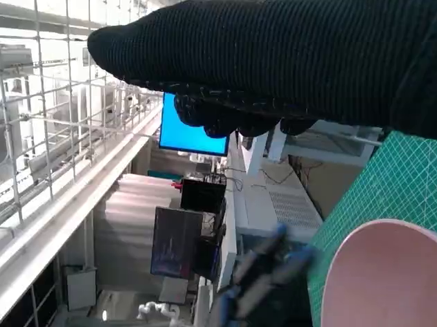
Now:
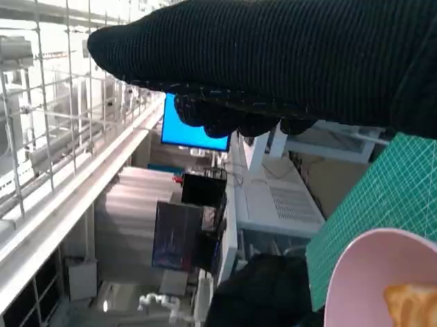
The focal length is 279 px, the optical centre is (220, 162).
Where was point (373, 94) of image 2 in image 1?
on the gripper
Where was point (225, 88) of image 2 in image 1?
on the gripper
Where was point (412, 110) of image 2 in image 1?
on the gripper
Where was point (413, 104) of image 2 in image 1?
on the gripper
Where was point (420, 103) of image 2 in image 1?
on the gripper
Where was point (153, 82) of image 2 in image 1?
on the gripper
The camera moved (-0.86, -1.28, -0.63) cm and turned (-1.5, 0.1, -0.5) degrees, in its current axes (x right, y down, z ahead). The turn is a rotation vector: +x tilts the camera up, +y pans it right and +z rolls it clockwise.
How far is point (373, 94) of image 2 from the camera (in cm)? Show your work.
Same point in image 1: it moves with the camera, so can't triangulate
Depth by eye ≈ 5.7 cm
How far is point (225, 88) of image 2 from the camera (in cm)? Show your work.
Same point in image 1: it moves with the camera, so can't triangulate
Depth by eye ≈ 6.9 cm
